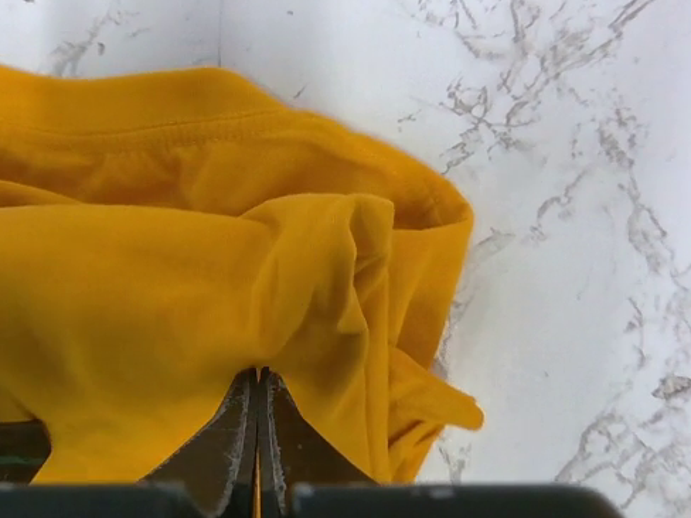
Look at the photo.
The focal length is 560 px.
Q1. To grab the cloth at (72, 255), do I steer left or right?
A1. left

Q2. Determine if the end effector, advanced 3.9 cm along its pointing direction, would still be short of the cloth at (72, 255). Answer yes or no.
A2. no

